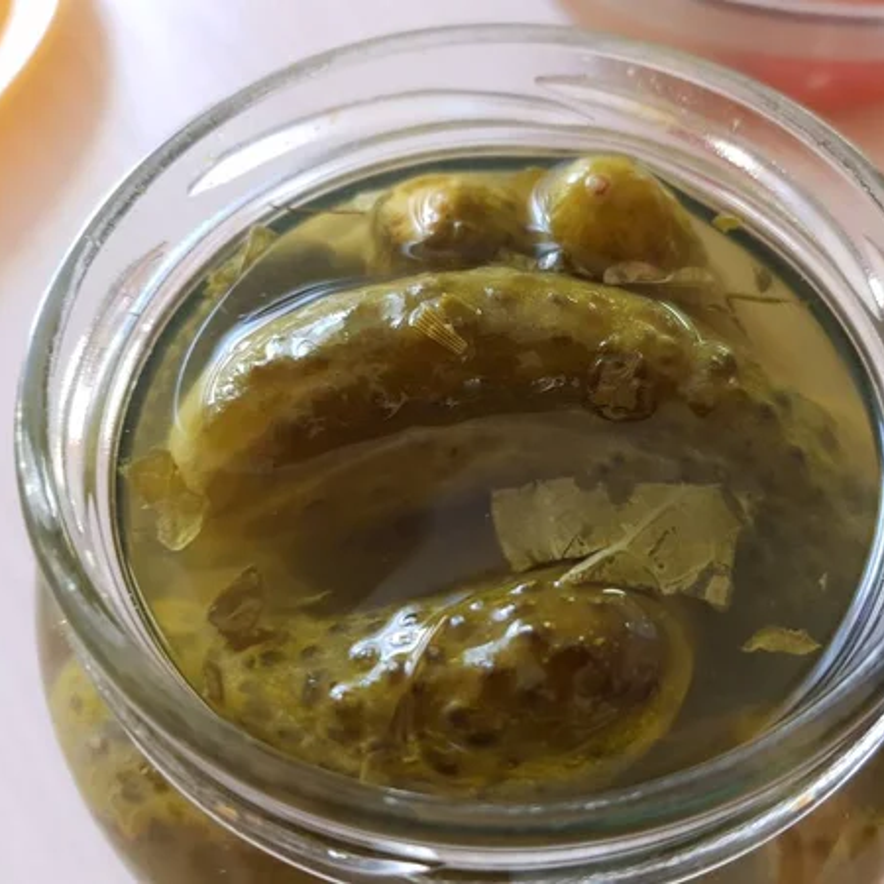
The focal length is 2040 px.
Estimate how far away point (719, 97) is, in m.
0.221
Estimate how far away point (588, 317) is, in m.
0.200
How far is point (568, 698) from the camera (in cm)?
17.6
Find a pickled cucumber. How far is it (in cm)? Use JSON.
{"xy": [433, 366], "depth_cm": 19.7}
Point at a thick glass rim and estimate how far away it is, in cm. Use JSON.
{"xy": [566, 812], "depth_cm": 16.2}
